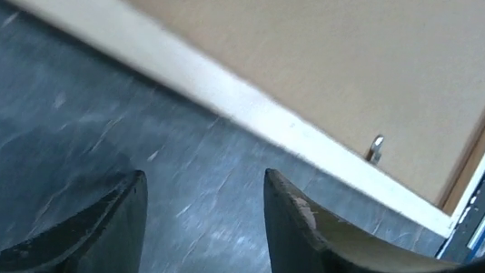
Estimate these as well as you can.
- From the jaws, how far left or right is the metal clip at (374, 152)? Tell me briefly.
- About 95 mm right.
